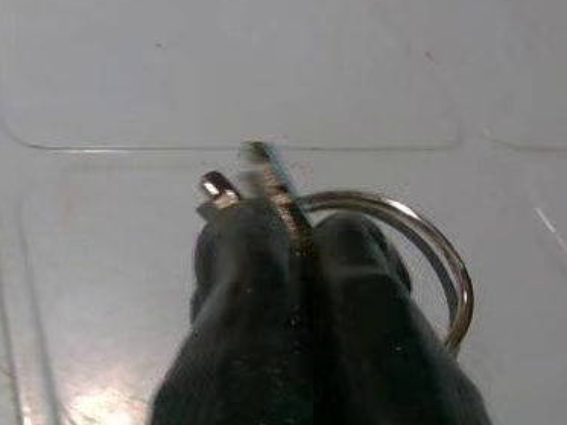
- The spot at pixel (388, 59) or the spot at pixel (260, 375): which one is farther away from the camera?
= spot at pixel (388, 59)
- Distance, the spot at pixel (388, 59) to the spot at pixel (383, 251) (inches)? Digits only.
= 3.0
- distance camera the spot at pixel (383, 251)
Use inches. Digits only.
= 3.9
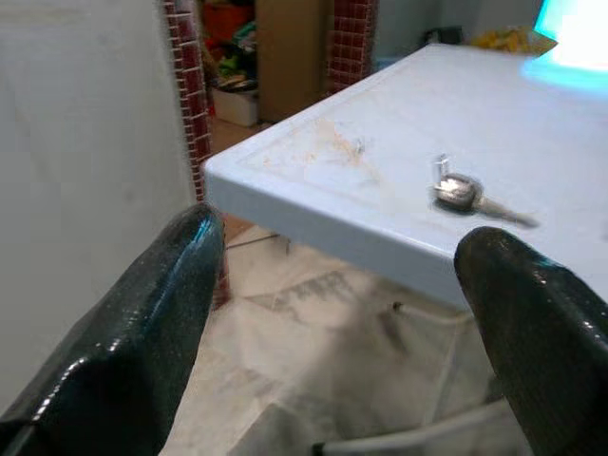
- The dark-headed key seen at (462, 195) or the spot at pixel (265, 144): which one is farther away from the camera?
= spot at pixel (265, 144)
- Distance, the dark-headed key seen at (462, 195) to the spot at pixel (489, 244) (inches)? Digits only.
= 8.6
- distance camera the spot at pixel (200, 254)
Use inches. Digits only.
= 3.2
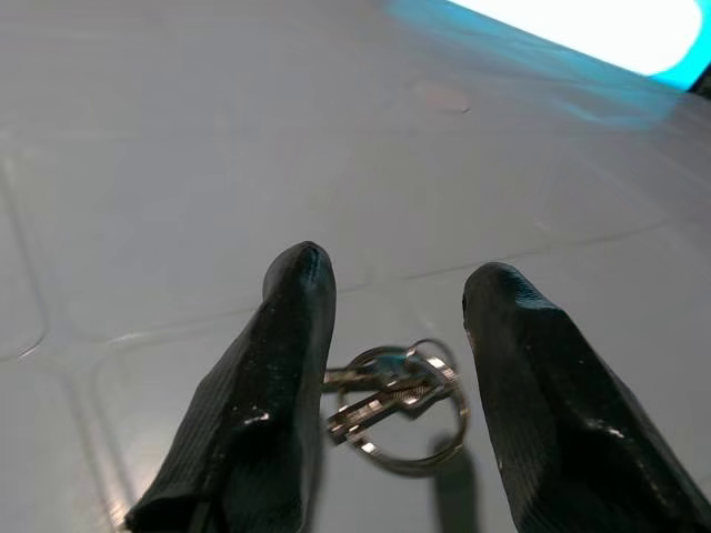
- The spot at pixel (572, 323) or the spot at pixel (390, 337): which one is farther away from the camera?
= spot at pixel (390, 337)
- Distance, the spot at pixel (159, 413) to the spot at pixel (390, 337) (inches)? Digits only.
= 3.0
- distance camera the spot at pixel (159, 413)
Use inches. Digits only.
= 4.7
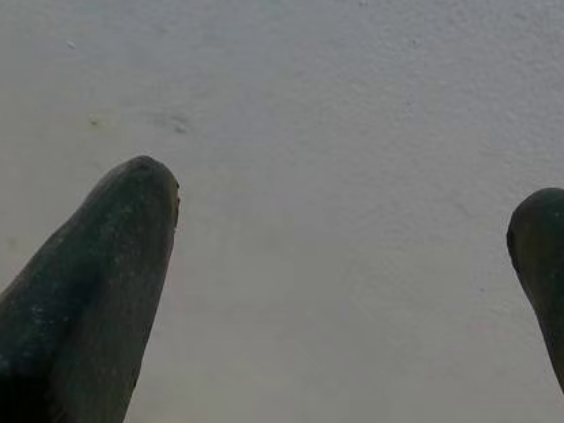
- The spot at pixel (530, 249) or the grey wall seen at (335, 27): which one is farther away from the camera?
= grey wall seen at (335, 27)
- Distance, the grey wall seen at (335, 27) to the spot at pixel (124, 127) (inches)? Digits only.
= 7.1
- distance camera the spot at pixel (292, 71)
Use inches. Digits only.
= 11.3
